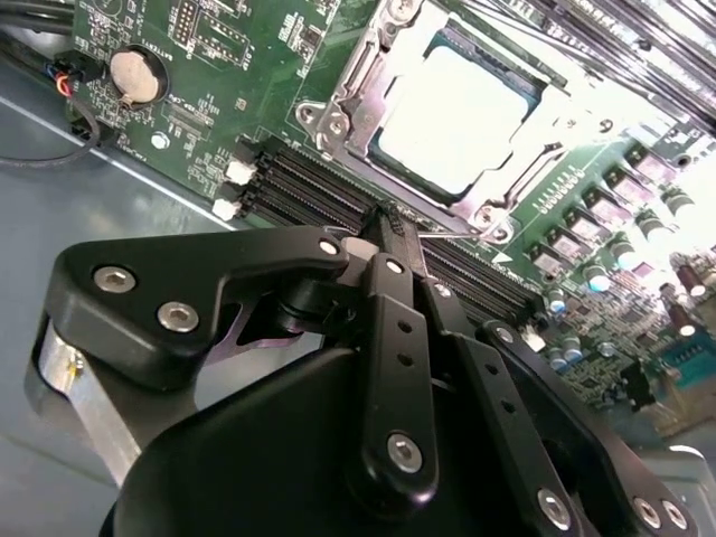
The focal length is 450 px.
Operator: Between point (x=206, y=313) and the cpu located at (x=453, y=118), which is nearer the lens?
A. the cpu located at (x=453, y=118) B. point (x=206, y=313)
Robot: B
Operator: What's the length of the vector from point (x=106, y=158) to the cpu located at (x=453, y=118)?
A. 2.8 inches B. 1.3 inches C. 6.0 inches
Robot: C
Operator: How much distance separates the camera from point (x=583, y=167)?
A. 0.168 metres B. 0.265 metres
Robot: A
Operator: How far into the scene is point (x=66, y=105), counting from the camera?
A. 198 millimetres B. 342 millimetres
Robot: A
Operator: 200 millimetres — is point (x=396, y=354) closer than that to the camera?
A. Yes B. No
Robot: A
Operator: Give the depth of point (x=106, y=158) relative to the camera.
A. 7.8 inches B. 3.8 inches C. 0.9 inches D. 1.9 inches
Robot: A
